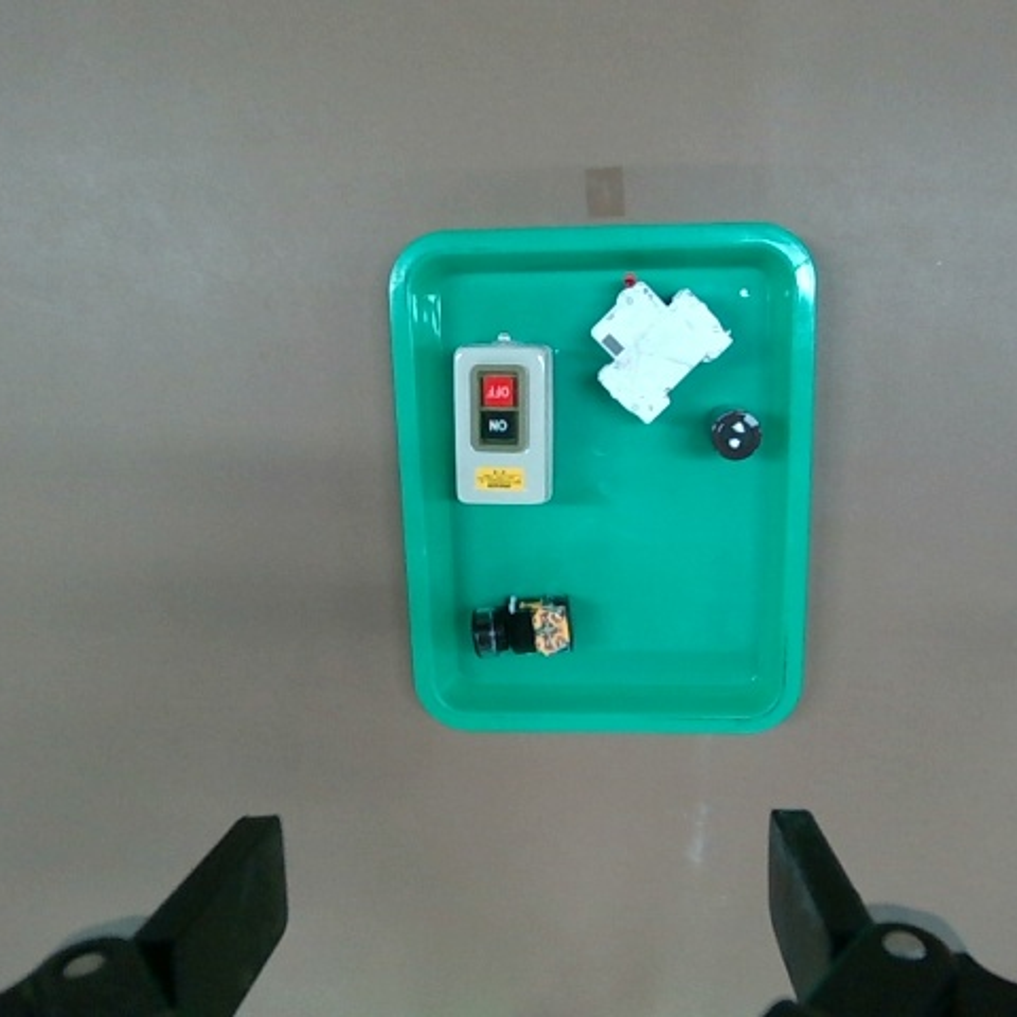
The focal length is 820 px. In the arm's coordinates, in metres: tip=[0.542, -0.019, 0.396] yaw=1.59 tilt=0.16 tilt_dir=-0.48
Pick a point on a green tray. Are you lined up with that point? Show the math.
Green tray: at (672, 545)
Spot straight below the gripper: (611, 476)
Offset right in the image ≈ 0.040 m
Offset up in the image ≈ -0.048 m
Image right, in the arm's axes = (cos(yaw), sin(yaw)) = (cos(1.59), sin(1.59)) = (-0.019, 1.000)
Image up, in the arm's axes = (-sin(yaw), cos(yaw)) = (-1.000, -0.019)
Move = offset right × image right + offset up × image up = 0.040 × (-0.019, 1.000) + (-0.048) × (-1.000, -0.019) = (0.047, 0.041) m
Target = tip + move = (0.542, -0.019) + (0.047, 0.041) = (0.589, 0.022) m
Length of the move = √(0.047² + 0.041²) = 0.062 m
Lined up (within 0.02 m)? 0.062 ≥ 0.02, so no
